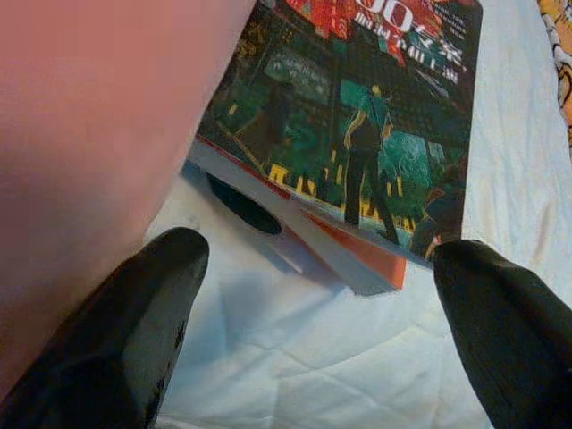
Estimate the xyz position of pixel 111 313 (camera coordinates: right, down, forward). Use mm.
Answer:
(-31, 17, 62)

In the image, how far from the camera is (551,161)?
1.485ft

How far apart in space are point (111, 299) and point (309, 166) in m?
0.080

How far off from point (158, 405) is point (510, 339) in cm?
7.0

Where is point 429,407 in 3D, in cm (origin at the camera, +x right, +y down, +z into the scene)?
(9.1, 12.7, 23.7)

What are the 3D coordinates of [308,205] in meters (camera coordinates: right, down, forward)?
(0.006, -0.004, 0.123)

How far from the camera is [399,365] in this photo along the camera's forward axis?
8.19 inches

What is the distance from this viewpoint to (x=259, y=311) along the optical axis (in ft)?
0.515

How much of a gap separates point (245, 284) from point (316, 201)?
0.052m

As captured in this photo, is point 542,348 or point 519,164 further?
point 519,164

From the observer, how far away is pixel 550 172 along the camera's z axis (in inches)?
17.24

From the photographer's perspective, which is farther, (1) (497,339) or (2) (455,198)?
(2) (455,198)

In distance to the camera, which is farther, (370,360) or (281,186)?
(370,360)

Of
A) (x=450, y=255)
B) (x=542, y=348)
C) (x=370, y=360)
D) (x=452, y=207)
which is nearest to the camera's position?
(x=542, y=348)

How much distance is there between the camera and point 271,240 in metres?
0.158

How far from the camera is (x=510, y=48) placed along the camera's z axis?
1.434 feet

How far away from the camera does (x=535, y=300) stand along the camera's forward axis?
67 millimetres

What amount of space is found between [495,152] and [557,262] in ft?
0.520

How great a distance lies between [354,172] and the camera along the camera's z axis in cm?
13.2

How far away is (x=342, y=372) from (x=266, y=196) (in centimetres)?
11.3

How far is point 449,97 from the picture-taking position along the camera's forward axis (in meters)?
0.171

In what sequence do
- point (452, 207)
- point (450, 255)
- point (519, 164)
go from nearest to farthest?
point (450, 255) < point (452, 207) < point (519, 164)

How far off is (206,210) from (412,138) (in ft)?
0.295
